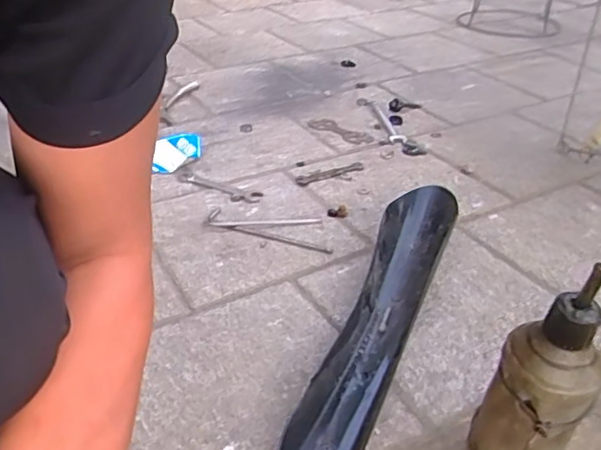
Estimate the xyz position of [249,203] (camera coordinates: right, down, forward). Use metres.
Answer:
(-0.073, -0.030, 0.833)

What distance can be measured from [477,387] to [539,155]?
0.556 meters

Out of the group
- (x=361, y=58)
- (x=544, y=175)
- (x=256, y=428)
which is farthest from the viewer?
(x=361, y=58)

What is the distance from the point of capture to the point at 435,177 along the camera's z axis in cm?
91.1

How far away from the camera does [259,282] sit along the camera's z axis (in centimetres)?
68.7

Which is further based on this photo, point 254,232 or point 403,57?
point 403,57

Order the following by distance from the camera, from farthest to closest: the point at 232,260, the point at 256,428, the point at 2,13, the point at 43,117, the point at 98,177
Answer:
the point at 232,260, the point at 256,428, the point at 98,177, the point at 43,117, the point at 2,13

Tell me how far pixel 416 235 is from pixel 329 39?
927 mm

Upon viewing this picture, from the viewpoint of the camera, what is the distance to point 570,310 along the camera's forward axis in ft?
1.207

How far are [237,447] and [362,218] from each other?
0.389 meters

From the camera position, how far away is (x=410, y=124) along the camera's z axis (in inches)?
42.34

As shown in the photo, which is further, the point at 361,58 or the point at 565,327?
the point at 361,58

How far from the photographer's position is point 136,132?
316 mm

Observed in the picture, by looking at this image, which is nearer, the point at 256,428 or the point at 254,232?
the point at 256,428

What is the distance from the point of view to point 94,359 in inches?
12.83

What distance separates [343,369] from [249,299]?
0.479 feet

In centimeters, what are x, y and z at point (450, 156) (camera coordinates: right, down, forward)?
(23.9, -10.9, 94.7)

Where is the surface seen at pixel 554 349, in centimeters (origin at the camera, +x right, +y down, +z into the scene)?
(16.0, 7.9, 37.8)

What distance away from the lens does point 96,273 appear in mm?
329

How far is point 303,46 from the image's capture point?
4.820ft

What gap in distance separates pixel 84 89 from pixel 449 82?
107.0 centimetres

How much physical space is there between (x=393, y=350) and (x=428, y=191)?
23.9 centimetres

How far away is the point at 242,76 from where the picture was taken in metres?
1.255
